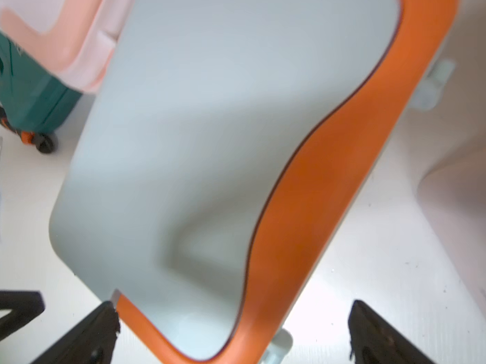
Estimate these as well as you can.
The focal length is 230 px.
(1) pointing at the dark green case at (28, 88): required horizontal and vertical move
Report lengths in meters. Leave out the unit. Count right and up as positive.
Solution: -0.269, +0.057
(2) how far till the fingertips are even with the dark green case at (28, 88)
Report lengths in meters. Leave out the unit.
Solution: 0.264
